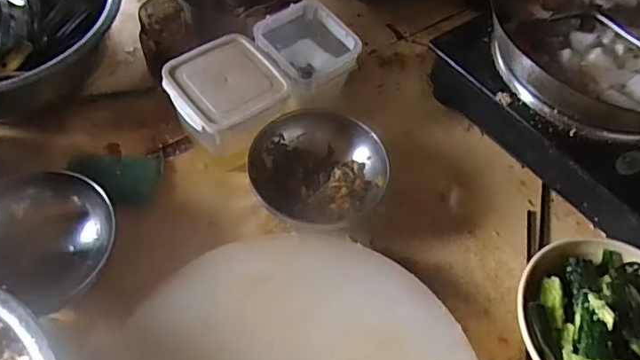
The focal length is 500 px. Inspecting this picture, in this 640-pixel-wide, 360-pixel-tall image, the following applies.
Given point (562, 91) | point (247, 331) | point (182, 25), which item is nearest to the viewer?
point (247, 331)

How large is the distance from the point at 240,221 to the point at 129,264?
143 millimetres

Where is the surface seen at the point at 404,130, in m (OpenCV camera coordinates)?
(0.124, -0.073, 0.741)

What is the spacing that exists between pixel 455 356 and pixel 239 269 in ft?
0.822

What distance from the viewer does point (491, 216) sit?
26.54 inches

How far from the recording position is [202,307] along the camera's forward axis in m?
0.531

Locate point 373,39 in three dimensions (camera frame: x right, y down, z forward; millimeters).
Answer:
(89, -235, 838)

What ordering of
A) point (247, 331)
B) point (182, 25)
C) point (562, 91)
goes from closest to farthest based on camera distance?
point (247, 331)
point (562, 91)
point (182, 25)

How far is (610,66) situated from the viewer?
2.128 ft

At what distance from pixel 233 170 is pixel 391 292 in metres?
0.276

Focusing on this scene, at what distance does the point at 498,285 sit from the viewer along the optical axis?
0.618m

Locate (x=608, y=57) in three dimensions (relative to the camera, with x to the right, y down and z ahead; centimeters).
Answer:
(37.6, -16.0, 65.5)

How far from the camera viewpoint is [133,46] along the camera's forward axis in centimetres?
81.0

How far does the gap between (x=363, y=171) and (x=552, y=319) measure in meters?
0.276

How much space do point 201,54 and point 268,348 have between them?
1.222 feet

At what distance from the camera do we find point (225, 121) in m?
0.591

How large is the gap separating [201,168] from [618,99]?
536 mm

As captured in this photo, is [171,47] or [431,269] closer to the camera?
[431,269]

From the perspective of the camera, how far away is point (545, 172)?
66.6 cm

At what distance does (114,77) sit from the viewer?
76.9 cm

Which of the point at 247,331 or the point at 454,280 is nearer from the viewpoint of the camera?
the point at 247,331

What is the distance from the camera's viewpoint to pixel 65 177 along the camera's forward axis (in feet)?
1.835

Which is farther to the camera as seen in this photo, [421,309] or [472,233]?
[472,233]
